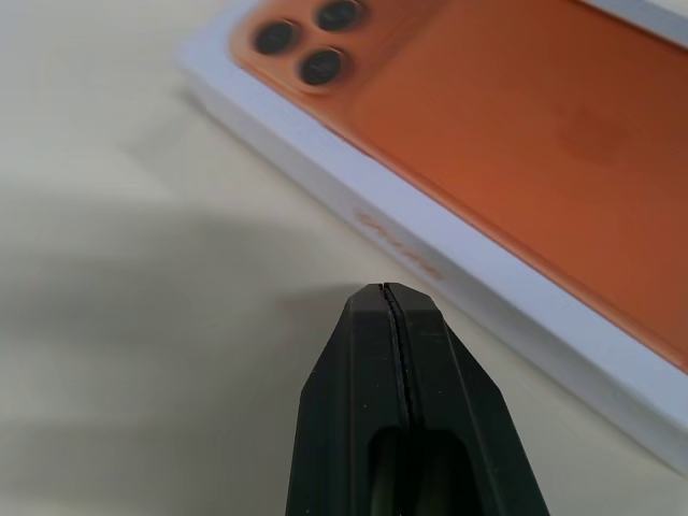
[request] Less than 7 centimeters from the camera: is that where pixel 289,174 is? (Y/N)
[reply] N
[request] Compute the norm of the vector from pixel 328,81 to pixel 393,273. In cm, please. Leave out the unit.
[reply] 5
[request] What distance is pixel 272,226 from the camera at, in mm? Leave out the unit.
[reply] 112
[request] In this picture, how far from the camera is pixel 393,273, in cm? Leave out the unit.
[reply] 11
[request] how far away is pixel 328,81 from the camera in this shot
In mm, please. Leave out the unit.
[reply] 99
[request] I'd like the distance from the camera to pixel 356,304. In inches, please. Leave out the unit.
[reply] 3
